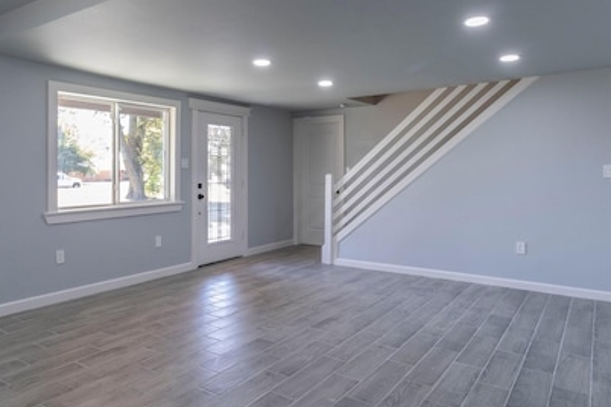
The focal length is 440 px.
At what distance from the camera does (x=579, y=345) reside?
11.3ft

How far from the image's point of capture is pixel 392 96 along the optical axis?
6579 mm

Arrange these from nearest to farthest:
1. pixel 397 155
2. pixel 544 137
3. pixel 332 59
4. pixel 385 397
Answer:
pixel 385 397 → pixel 332 59 → pixel 544 137 → pixel 397 155

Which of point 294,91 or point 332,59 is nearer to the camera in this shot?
point 332,59

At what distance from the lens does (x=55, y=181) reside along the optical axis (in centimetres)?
405

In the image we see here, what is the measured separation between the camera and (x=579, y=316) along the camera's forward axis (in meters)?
4.10

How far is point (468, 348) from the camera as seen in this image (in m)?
3.34

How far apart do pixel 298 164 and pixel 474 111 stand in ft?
10.2

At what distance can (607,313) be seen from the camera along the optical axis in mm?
4199

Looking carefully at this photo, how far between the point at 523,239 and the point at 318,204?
335 centimetres

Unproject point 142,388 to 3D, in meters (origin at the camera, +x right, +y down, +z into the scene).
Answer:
(-0.97, 1.08, 2.59)

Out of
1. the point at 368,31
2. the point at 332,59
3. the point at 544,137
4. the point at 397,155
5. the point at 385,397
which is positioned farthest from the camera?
the point at 397,155

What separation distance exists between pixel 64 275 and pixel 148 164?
1579mm

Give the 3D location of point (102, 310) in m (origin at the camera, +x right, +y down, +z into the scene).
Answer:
(-1.86, 0.97, 3.95)

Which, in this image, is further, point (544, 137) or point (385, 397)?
point (544, 137)

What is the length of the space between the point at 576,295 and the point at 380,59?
10.1 ft

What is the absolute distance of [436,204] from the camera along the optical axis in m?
5.42

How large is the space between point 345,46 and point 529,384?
8.70 ft

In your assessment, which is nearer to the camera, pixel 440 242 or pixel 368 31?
pixel 368 31

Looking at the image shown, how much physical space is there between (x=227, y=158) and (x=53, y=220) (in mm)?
2643

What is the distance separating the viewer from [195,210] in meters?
5.67

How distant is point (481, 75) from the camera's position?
467cm

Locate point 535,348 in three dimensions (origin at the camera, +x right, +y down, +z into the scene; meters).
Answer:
(1.64, 1.03, 3.37)
